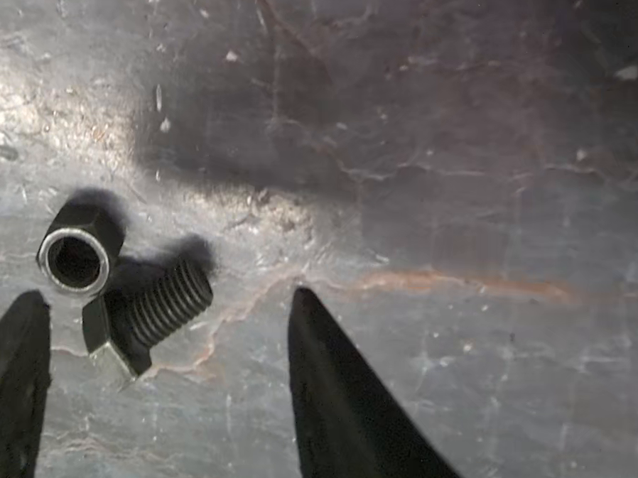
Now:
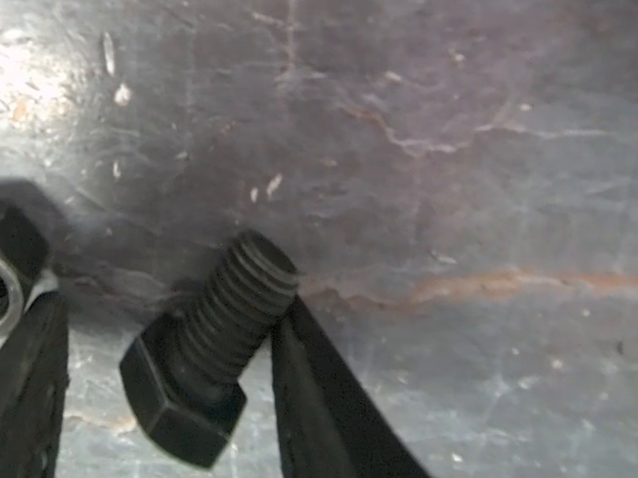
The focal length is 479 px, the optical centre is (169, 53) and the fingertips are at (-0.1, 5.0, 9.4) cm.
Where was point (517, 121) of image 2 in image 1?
[425, 162]
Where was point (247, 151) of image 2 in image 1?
[245, 169]
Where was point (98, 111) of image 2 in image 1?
[149, 135]
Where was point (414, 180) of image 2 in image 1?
[357, 197]
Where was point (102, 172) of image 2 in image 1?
[148, 177]
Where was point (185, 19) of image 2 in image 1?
[208, 80]
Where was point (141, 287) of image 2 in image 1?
[169, 262]
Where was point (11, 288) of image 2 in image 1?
[102, 262]
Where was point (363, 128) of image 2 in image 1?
[322, 159]
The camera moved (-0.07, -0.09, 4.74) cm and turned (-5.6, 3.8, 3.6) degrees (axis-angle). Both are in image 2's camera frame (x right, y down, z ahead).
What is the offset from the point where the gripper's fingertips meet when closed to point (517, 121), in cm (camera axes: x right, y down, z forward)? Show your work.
In image 1: (425, 162)
Lens distortion: small
Corrected for the turn = (425, 162) rotated by (5.6, -3.8, -3.6) degrees = (387, 97)
Shift in x = 387 - 517 = -130 px
Pixels from centre = 387 - 169 = 218 px
Depth = (focal length * move right - pixels from centre * move ahead) / shift = (479 * (-0.07) - 218 * 4.74) / (-130) = (-33.53 - 1033.32) / (-130) = -1066.85 / (-130) = 8.2 cm
Right of the camera = (x - centre x) * depth / focal length = (517 - 169) * 8.2 / 479 = 6.0 cm
Down from the camera = (y - centre y) * depth / focal length = (121 - 53) * 8.2 / 479 = 1.2 cm
From the fingertips = (right, down, depth) - fingertips = (6.0, 1.2, 8.2) - (-0.1, 5.0, 9.4) = (6.1, -3.8, -1.2) cm
Between the fingers? no
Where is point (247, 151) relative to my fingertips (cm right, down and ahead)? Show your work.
In image 1: (245, 169)
Lens distortion: small, but non-square pixels can throw off triangulation
Estimated depth ~ 8.6 cm
Right of the camera = (x - centre x) * depth / focal length = (247 - 169) * 8.6 / 479 = 1.4 cm
Down from the camera = (y - centre y) * depth / focal length = (151 - 53) * 8.6 / 479 = 1.8 cm
From the fingertips = (right, down, depth) - fingertips = (1.4, 1.8, 8.6) - (-0.1, 5.0, 9.4) = (1.5, -3.2, -0.8) cm
Between the fingers? no
